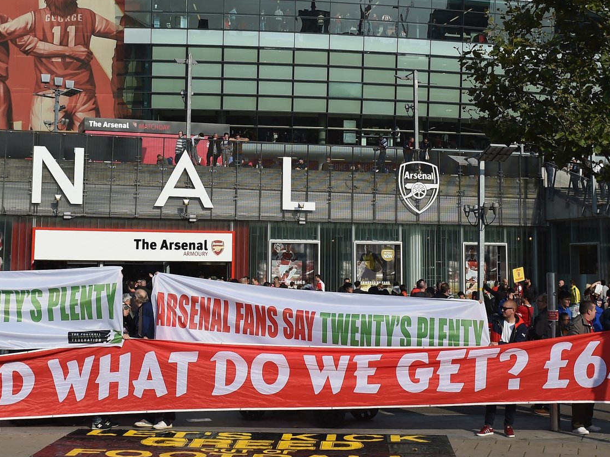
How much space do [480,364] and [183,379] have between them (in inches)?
150

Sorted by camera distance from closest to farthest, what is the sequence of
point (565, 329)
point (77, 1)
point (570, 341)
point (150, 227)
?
1. point (570, 341)
2. point (565, 329)
3. point (150, 227)
4. point (77, 1)

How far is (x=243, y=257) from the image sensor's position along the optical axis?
33.0 m

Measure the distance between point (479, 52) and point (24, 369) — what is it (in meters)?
10.1

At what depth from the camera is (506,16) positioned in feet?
57.2

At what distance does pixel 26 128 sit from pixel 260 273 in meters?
19.0

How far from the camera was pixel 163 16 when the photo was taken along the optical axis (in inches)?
1886

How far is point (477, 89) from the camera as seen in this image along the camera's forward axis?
687 inches

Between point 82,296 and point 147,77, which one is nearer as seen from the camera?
point 82,296

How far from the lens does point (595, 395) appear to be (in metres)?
12.3

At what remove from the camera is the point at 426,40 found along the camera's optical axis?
4923 centimetres

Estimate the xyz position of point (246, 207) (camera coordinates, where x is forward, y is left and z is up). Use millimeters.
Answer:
(32940, 1995, 737)

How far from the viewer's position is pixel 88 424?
13.6m

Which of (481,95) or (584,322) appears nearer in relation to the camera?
(584,322)

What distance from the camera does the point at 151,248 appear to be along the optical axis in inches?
1243

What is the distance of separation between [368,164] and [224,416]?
20.7 metres

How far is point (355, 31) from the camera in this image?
48825 millimetres

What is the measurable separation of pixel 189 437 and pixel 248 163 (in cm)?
2145

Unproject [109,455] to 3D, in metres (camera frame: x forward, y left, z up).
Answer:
(11.31, 2.25, -2.60)

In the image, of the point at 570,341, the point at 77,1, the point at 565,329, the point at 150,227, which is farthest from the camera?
the point at 77,1

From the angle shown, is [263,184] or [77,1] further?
[77,1]

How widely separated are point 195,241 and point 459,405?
20.4 metres

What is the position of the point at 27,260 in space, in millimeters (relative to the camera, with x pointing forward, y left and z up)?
(31321, 9004, -1012)
